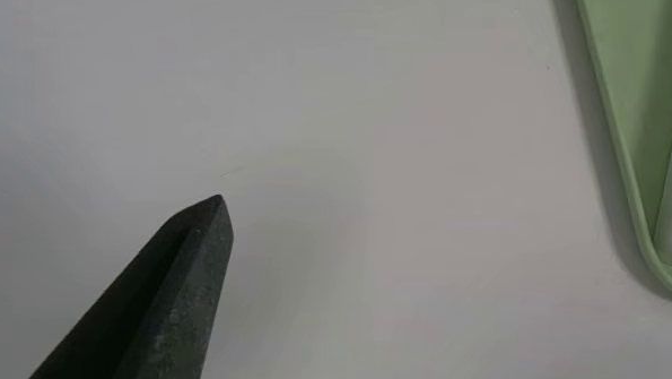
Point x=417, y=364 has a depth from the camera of 10.8 inches.
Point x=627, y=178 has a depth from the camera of 10.7 inches.
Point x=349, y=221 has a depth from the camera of 11.3 inches.
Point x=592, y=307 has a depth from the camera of 10.8 inches.
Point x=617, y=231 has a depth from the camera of 11.0 inches.
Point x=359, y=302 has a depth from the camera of 11.0 inches.
